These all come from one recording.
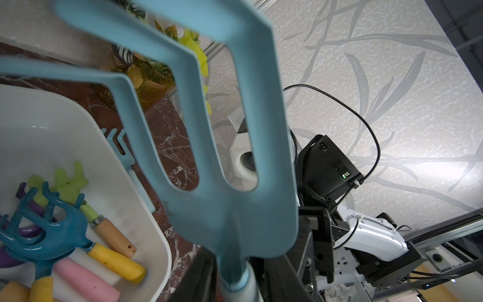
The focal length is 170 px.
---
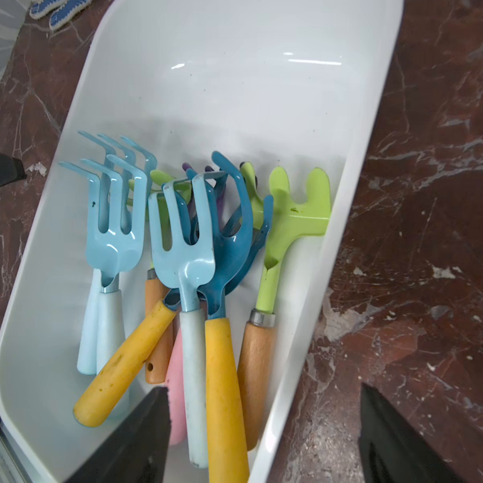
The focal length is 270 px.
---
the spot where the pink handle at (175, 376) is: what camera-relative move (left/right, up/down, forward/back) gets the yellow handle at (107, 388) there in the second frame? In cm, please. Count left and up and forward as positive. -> (-4.4, +0.1, +1.4)
